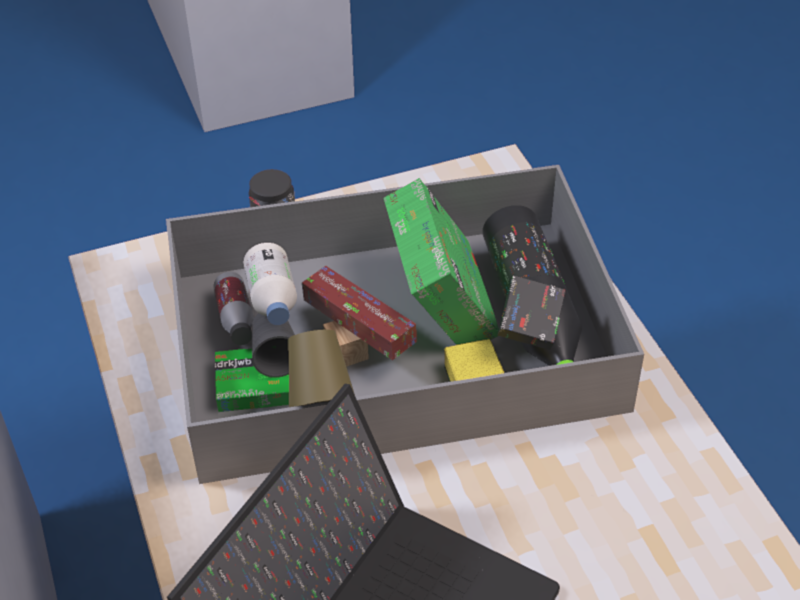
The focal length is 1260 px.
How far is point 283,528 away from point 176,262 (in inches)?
22.22

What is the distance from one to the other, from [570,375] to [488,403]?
0.374ft

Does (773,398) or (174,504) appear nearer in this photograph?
(174,504)

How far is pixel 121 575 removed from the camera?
229.1 centimetres

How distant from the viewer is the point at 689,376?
2609 mm

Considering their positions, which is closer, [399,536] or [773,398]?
[399,536]

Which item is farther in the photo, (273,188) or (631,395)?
(273,188)

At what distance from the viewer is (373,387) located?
1.77 metres

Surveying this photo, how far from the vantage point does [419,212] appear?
1.79 meters

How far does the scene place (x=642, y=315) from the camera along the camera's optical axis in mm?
2733

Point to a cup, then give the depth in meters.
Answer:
(264, 350), 1.780 meters

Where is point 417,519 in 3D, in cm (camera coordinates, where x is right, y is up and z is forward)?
(2.2, -28.0, 160.4)

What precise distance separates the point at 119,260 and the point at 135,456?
0.39 metres

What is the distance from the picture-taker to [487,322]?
5.826 ft

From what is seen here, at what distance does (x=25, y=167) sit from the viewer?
311.8 centimetres

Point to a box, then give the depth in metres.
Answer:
(440, 265), 1.708 metres

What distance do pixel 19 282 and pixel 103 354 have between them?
109.6 centimetres

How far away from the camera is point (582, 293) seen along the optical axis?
6.189 ft

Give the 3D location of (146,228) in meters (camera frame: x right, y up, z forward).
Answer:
(-0.595, 0.168, 2.954)
